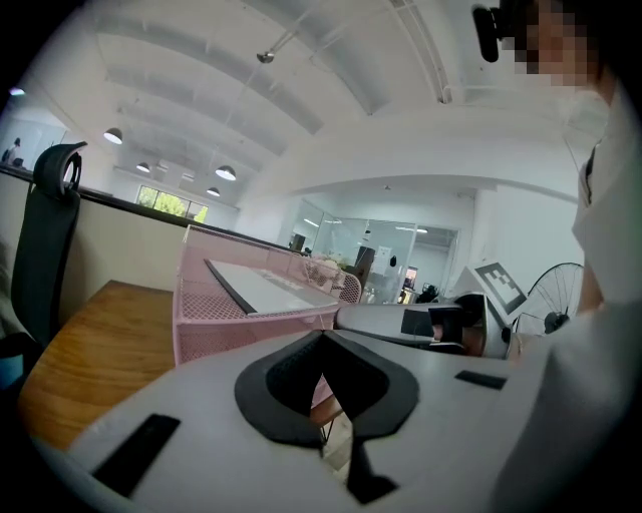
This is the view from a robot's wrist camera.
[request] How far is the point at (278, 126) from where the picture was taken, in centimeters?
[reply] ~272.3 cm
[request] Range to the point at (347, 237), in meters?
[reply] ~4.135 m
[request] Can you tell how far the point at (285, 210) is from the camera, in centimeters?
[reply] ~341.3 cm
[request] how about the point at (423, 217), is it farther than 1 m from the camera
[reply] Yes
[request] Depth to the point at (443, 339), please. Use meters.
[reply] ~0.088 m
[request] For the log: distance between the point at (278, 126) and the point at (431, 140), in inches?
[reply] ~122.6 in
